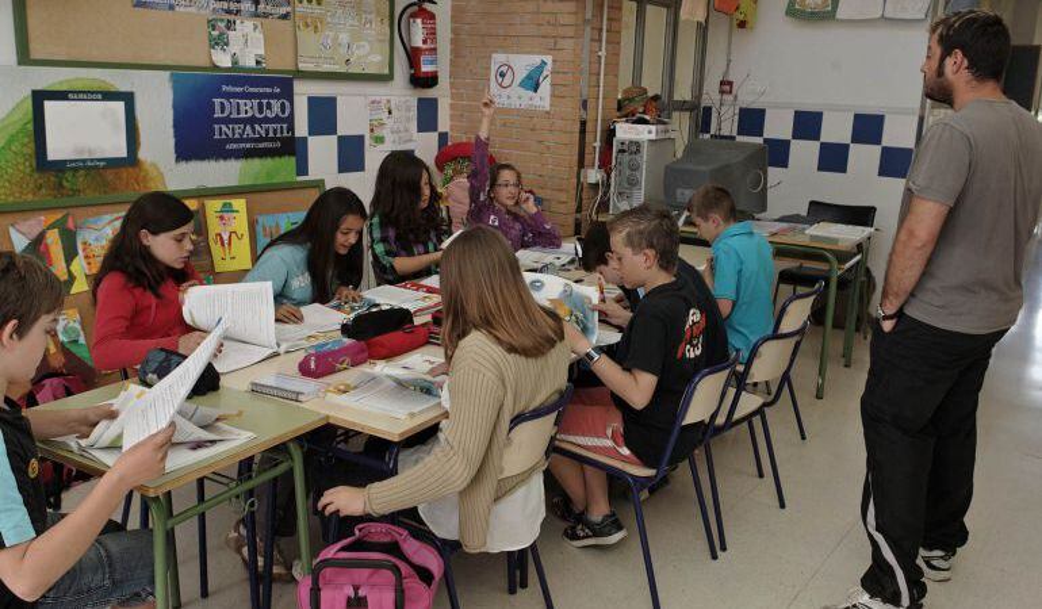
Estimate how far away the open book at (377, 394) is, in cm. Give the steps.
Edges: (327, 395), (440, 405)
True span ≈ 29.2 cm
Apparent span = √((440 - 327)² + (405 - 395)²) = 113 px
Focal length ≈ 850 px
Distance from the camera = focal length · true span / apparent span = 850 · 29.2 / 113 = 219.6 cm
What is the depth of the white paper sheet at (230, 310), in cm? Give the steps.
Edges: (182, 315), (275, 315)
True span ≈ 27.3 cm
Apparent span = 275 - 182 = 93 px
Distance from the camera = focal length · true span / apparent span = 850 · 27.3 / 93 = 249.5 cm
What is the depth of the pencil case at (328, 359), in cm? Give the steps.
Edges: (297, 369), (367, 345)
True span ≈ 20.4 cm
Apparent span = √((367 - 297)² + (369 - 345)²) = 74 px
Distance from the camera = focal length · true span / apparent span = 850 · 20.4 / 74 = 234.3 cm
